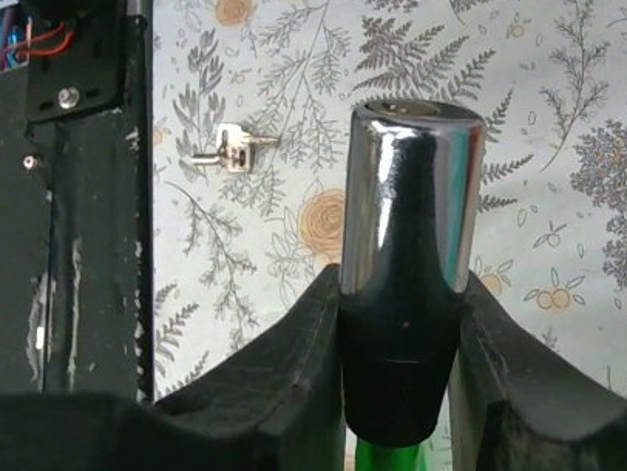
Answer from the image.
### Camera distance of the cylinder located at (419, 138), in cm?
Estimated at 9.7 centimetres.

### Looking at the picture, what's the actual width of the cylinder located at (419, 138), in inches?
0.8 inches

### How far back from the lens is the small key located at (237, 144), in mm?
About 415 millimetres.

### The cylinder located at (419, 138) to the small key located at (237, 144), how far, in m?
It's about 0.336 metres.

